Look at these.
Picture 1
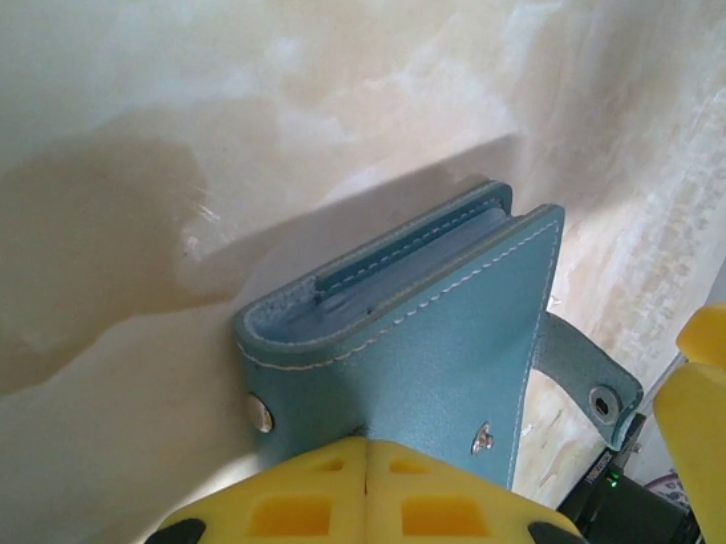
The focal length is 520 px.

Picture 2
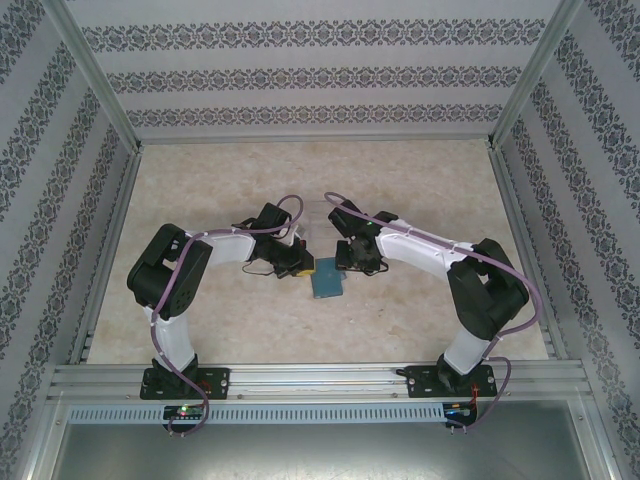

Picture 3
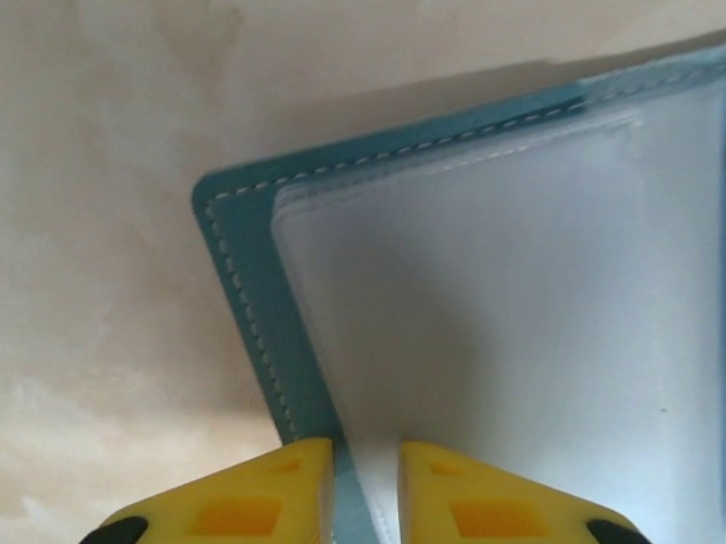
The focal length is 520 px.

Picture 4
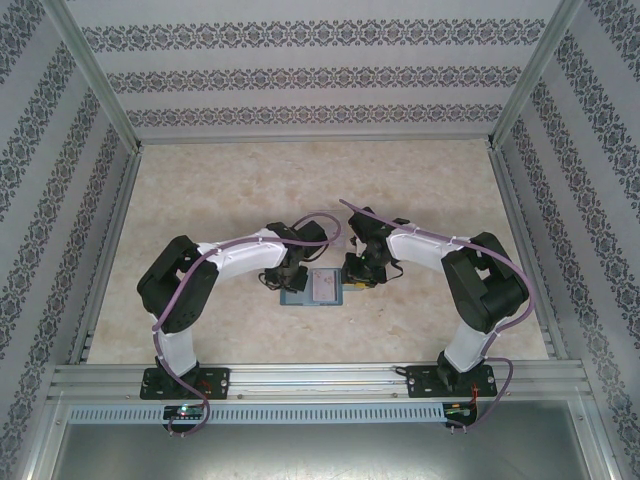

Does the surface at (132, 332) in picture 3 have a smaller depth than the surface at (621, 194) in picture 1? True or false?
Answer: True
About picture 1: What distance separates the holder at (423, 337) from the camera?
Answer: 9.0 cm
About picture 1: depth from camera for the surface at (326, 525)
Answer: 7.1 cm
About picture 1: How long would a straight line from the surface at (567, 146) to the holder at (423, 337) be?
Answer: 8.5 cm
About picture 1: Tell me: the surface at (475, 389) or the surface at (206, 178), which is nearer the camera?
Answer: The surface at (206, 178)
